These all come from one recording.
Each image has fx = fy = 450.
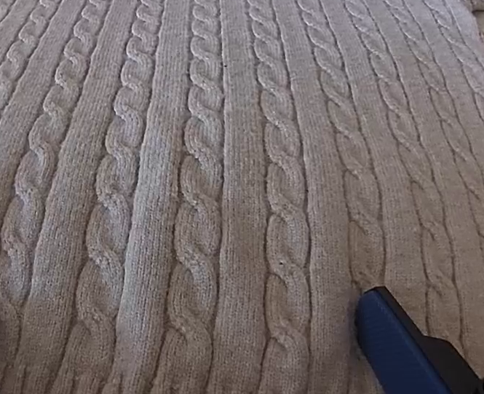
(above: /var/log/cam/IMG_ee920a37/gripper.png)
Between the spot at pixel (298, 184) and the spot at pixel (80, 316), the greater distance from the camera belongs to the spot at pixel (298, 184).
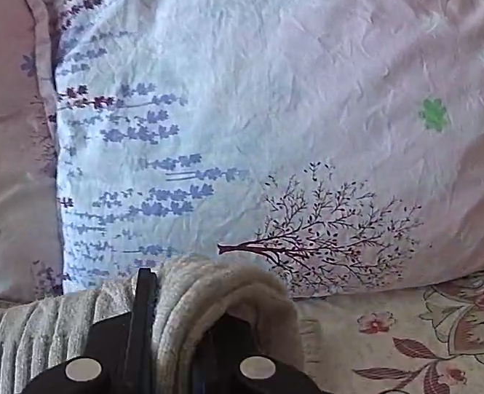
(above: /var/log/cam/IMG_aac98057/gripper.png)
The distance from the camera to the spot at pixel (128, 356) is 8.5 centimetres.
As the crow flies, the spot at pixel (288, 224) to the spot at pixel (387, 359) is 11.5 centimetres.
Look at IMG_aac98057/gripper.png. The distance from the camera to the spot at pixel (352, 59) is 29.1 centimetres.
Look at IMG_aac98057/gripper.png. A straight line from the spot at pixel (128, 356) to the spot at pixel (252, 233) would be 22.5 centimetres long.
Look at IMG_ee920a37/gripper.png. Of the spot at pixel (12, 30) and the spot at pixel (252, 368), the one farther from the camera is the spot at pixel (12, 30).
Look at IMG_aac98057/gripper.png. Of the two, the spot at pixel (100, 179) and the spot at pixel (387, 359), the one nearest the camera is the spot at pixel (387, 359).
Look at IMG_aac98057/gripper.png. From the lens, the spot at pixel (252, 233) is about 30.8 centimetres away.
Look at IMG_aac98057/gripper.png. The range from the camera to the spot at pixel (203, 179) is 31.0 centimetres.
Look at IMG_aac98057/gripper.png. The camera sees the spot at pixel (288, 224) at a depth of 30.3 centimetres.
